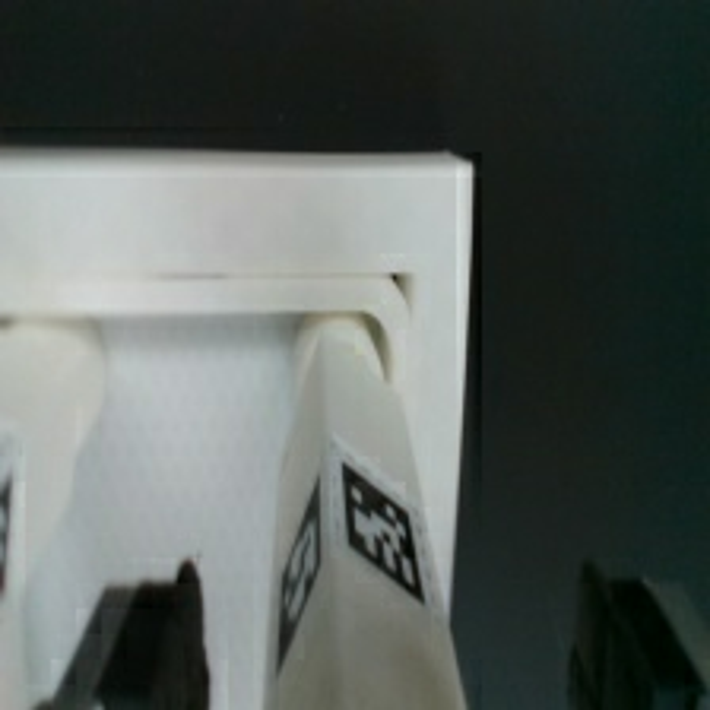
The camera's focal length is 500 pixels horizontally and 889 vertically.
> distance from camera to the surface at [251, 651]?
It's 8.7 in away.
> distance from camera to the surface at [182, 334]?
It's 7.6 in away.
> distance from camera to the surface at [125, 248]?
It's 6.3 in away.
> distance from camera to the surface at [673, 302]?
It's 8.7 in away.
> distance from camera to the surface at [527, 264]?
It's 8.2 in away.
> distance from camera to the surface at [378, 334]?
It's 7.0 in away.
